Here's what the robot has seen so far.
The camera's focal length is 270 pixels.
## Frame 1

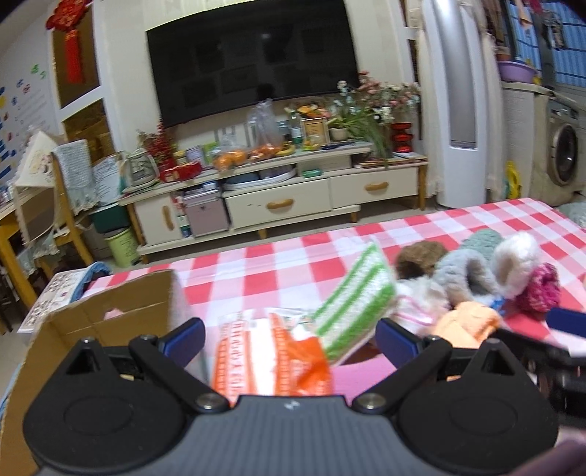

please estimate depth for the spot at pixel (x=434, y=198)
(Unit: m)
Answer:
1.48m
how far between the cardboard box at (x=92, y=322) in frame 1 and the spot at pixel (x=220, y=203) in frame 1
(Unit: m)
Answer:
1.09m
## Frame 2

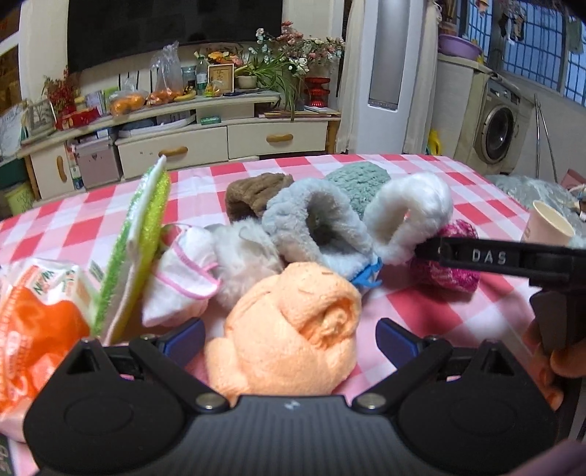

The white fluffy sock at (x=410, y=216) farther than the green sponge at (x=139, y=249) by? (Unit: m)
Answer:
0.05m
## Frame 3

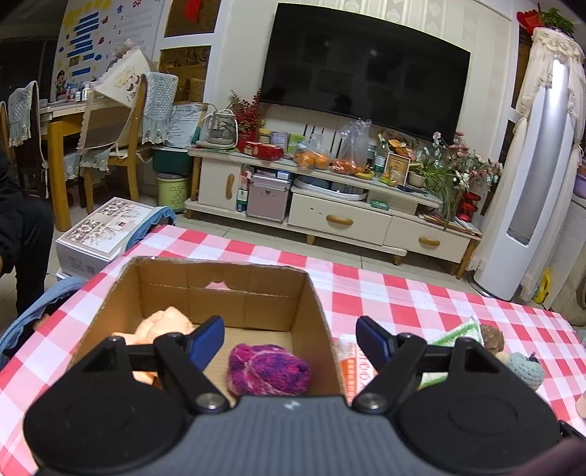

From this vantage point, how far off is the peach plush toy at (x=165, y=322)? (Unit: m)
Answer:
0.24m
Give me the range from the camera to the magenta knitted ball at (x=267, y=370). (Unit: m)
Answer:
0.22m
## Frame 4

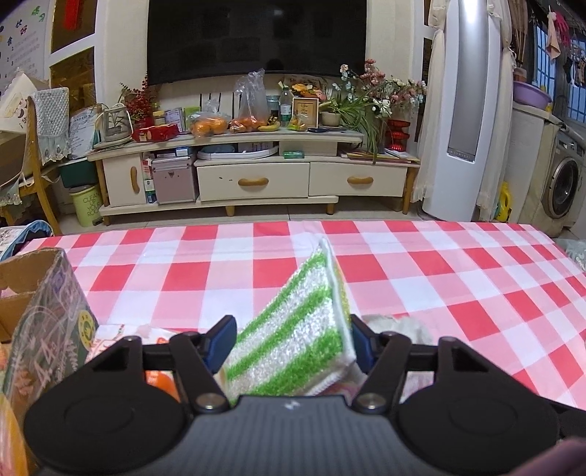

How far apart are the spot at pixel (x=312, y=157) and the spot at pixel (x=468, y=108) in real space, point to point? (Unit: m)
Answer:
0.84m
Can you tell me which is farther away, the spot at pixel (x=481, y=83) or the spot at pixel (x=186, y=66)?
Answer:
the spot at pixel (x=186, y=66)
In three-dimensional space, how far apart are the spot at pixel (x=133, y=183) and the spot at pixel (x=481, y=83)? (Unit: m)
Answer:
1.76m
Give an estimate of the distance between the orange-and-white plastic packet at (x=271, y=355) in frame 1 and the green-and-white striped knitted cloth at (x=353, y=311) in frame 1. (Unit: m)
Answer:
0.08m
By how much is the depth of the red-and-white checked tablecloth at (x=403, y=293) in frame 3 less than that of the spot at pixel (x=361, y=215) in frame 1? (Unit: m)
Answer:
0.97m
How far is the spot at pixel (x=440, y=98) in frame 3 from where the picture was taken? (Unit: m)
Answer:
1.18m
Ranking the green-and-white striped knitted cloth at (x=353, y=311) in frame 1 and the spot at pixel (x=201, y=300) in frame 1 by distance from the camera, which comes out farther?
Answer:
the spot at pixel (x=201, y=300) in frame 1
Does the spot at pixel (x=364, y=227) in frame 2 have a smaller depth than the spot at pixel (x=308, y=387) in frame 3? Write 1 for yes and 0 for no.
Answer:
1
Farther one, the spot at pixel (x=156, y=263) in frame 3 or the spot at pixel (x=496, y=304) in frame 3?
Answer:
the spot at pixel (x=496, y=304) in frame 3
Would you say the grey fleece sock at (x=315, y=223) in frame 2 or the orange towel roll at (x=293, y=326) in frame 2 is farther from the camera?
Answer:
the grey fleece sock
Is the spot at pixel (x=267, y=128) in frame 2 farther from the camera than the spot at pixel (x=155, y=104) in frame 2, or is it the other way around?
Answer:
the spot at pixel (x=267, y=128) in frame 2
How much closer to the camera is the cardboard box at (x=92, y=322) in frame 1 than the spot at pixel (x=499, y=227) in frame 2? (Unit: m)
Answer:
0.05m
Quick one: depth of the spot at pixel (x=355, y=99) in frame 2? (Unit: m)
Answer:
1.18m
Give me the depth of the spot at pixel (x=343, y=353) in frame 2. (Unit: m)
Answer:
0.13m
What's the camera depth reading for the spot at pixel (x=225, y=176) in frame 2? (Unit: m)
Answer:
0.37m
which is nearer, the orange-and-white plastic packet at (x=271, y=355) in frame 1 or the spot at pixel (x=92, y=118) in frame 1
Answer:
the orange-and-white plastic packet at (x=271, y=355) in frame 1
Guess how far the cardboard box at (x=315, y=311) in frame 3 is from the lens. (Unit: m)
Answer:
0.26m
